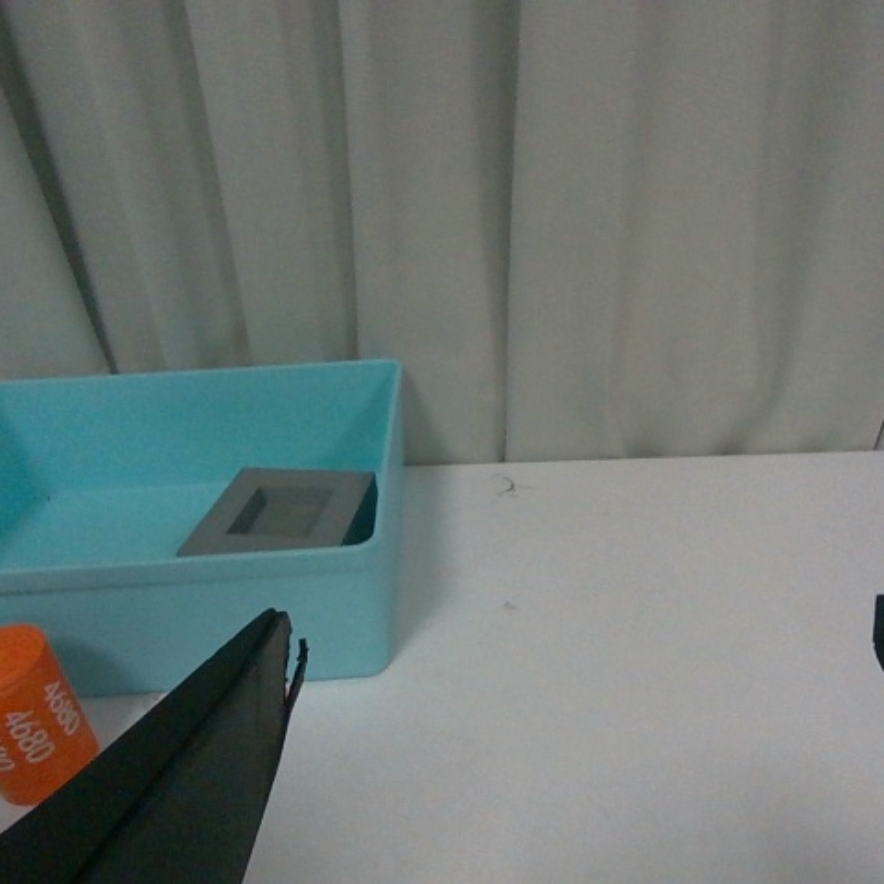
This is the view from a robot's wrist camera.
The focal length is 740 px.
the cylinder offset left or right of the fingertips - left: 23.4 centimeters
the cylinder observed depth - 32.9 centimeters
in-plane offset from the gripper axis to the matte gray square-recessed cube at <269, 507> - left: 15.2 centimeters / down: 19.0 centimeters
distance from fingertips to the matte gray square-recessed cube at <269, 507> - 38.7 centimeters
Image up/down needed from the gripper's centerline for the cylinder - down
